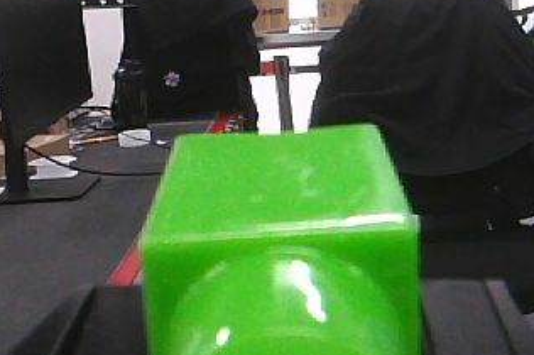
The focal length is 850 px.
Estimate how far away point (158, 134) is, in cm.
222.8
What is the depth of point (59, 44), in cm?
170.1
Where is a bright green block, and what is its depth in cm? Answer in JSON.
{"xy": [281, 242], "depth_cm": 9.0}
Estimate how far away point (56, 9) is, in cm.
170.4
